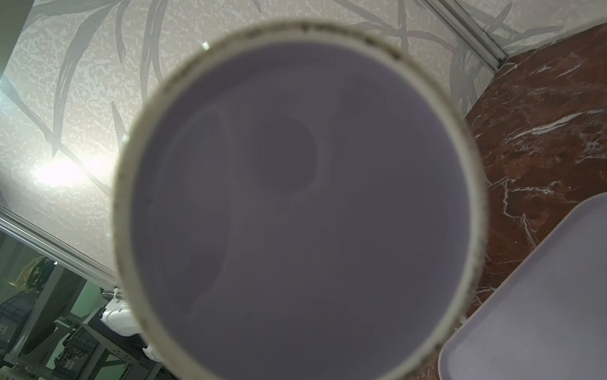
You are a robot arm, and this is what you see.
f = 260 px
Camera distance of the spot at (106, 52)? Approx. 61.1 centimeters
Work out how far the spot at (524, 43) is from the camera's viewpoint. Approx. 58.5 centimeters
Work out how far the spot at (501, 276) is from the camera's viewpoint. Approx. 32.5 centimeters
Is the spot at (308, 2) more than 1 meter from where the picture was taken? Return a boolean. False
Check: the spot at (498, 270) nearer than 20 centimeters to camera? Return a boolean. False
